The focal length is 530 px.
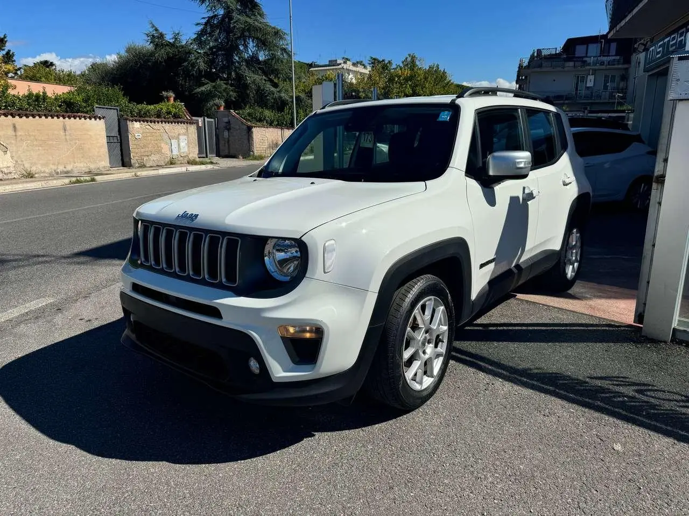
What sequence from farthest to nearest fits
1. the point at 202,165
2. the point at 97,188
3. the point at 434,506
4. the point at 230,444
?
the point at 202,165, the point at 97,188, the point at 230,444, the point at 434,506

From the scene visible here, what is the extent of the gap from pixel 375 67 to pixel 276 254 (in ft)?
217

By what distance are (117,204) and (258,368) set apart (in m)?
10.3

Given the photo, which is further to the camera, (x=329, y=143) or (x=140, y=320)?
(x=329, y=143)

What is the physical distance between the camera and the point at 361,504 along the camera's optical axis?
92.4 inches

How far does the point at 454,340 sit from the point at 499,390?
2.70 ft

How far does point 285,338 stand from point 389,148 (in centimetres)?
176

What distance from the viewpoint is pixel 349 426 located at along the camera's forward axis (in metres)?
2.97

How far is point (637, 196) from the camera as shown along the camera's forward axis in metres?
9.86

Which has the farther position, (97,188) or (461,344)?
(97,188)

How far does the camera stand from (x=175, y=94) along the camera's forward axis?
127 ft

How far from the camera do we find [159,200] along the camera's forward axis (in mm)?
3311

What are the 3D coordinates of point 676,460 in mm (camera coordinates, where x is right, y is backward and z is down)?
(1644, -2641, 1005)

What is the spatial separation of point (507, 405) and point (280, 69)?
38988mm

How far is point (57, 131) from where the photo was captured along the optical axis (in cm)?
1928

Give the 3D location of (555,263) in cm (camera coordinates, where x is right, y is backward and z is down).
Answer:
(198, -500, 6)

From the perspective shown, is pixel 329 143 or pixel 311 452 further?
pixel 329 143

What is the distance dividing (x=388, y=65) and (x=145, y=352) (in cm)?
6325

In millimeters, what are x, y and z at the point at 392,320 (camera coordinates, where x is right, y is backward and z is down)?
(248, -2738, 321)

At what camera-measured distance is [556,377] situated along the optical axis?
140 inches

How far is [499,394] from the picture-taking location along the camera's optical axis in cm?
333

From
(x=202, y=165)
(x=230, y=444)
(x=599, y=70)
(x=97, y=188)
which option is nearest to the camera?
(x=230, y=444)

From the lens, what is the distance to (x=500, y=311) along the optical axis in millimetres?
4879
